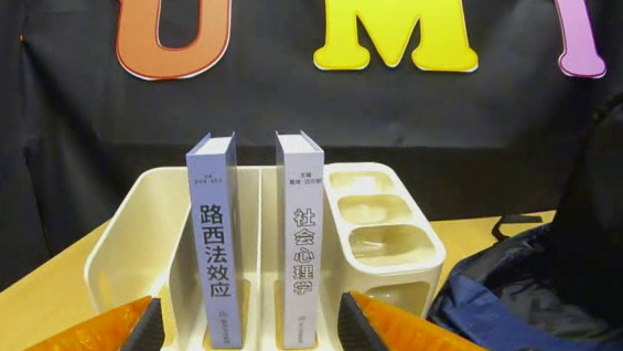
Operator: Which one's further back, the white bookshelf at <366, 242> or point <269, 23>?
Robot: point <269, 23>
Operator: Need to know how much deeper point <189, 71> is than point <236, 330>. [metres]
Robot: 0.317
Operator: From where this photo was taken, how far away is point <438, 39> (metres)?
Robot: 0.626
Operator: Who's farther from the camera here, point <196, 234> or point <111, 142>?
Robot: point <111, 142>
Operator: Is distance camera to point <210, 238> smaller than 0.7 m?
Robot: Yes
